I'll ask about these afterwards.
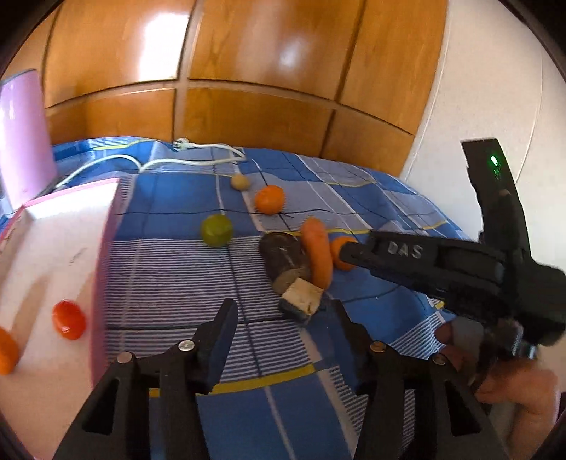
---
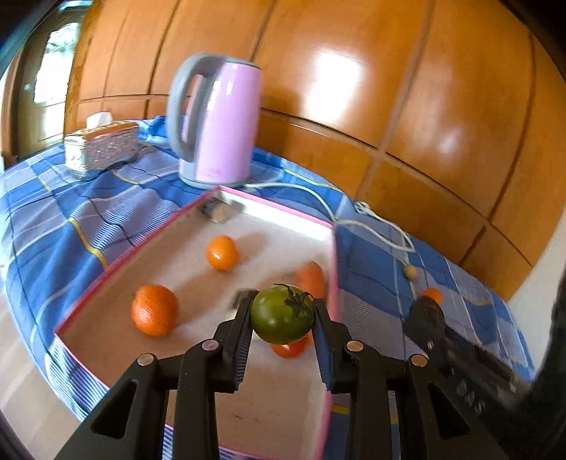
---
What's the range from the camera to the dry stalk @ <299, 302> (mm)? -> Approximately 100 mm.
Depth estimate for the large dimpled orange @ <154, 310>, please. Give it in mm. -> Approximately 124 mm.
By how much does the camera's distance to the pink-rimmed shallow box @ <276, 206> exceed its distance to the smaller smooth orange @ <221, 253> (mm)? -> by 117 mm
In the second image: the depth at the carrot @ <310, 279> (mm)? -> The camera is 211 mm from the carrot @ <310, 279>.
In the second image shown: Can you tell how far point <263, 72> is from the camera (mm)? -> Estimated at 421 mm.
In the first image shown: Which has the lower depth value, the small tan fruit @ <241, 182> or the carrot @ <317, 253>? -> I'd say the carrot.
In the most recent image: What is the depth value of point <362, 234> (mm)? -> I'd estimate 390 mm.
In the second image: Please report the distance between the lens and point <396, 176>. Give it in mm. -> That's 463 mm.
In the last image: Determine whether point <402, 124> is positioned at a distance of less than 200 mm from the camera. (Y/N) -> N
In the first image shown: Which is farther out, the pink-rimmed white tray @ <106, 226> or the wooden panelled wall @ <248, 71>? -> The more distant is the wooden panelled wall.
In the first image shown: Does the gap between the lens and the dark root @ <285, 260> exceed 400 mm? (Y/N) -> N
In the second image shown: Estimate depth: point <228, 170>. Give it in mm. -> Roughly 362 mm.
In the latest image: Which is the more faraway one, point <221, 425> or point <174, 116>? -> Point <174, 116> is more distant.
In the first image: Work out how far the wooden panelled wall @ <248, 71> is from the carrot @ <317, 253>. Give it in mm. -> Approximately 432 mm.
